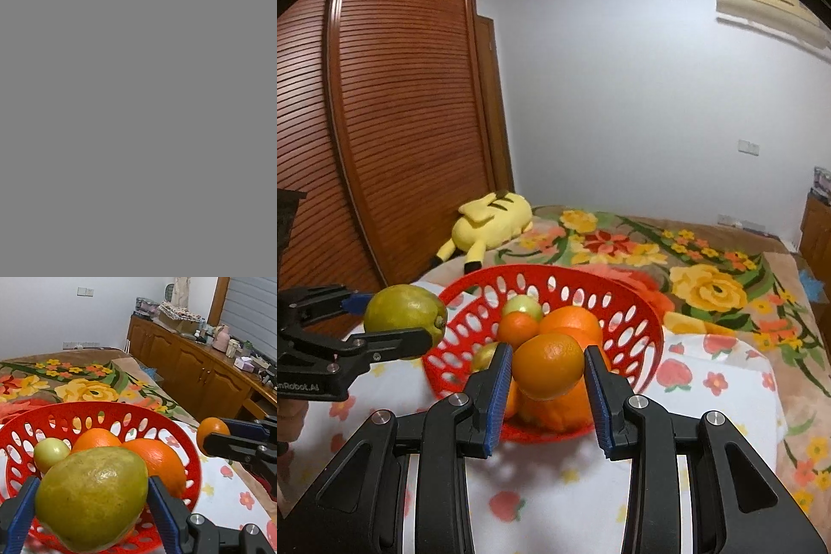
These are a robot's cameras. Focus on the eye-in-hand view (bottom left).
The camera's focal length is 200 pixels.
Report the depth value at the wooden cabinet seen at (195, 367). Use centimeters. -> 156.6
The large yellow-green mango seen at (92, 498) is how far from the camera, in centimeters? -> 8.1
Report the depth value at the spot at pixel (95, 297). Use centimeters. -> 176.2
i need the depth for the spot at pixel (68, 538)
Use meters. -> 0.077
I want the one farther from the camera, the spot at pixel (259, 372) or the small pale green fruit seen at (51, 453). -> spot at pixel (259, 372)
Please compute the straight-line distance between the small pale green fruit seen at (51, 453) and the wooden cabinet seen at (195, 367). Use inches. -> 60.2
